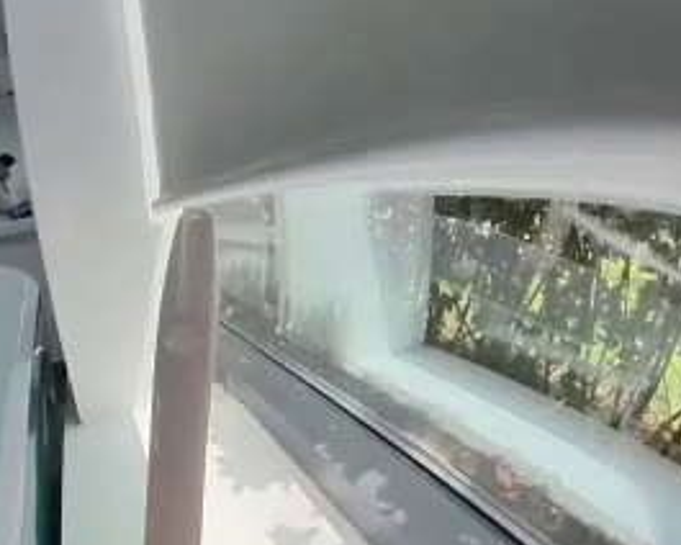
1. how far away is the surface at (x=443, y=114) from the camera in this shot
Approx. 14.4 centimeters
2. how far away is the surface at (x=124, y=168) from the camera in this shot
Approx. 49.1 centimeters
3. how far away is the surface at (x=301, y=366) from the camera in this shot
Approx. 59.2 centimeters
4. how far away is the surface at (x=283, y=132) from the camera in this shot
Approx. 21.5 centimeters
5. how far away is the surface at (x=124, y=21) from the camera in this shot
Approx. 46.4 centimeters
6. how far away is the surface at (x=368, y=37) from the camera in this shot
Approx. 15.9 centimeters
